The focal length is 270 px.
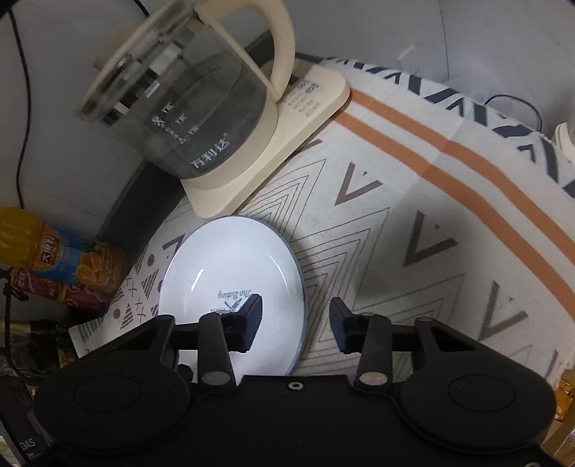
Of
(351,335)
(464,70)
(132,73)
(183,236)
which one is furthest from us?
(464,70)

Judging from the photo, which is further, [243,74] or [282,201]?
[282,201]

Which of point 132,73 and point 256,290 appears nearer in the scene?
point 132,73

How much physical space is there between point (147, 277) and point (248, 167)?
214mm

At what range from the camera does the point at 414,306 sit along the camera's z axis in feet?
0.588

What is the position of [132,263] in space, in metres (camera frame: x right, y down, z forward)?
(-0.251, 0.037, 0.366)

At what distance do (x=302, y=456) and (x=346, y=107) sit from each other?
296 mm

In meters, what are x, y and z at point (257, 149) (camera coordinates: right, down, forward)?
(-0.035, -0.089, 0.257)

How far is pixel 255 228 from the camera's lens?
0.760 feet

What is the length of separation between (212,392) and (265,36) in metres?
0.452

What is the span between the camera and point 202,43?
0.558 ft

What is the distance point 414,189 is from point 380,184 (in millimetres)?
31

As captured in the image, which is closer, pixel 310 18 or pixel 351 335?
pixel 351 335

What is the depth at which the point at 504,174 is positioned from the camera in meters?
0.164

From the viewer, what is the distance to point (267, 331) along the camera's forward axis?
0.226m

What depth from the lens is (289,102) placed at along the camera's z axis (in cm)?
27.2

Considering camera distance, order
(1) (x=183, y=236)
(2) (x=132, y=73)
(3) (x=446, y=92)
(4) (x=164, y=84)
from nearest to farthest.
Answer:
(2) (x=132, y=73) → (4) (x=164, y=84) → (3) (x=446, y=92) → (1) (x=183, y=236)

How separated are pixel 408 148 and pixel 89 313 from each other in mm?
536

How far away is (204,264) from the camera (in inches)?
10.61

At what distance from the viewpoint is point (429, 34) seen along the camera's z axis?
520 mm

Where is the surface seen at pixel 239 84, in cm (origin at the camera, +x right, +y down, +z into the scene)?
(-4.8, -13.9, 21.0)

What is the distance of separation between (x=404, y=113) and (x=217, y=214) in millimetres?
219

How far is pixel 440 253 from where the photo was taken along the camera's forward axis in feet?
0.590
